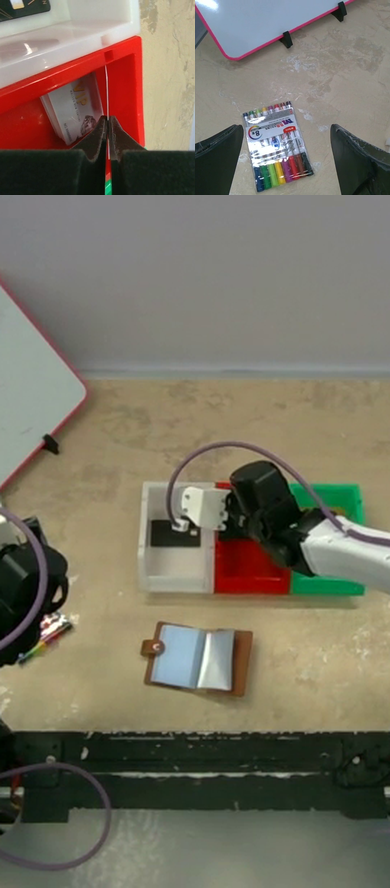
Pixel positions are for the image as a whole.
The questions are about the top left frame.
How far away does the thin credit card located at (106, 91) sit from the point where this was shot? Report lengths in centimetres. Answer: 18.5
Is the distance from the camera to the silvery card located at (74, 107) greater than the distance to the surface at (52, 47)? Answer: Yes.
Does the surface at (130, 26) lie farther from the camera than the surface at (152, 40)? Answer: No.
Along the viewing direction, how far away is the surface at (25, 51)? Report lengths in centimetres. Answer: 9.4
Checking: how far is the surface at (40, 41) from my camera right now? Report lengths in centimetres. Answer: 11.3
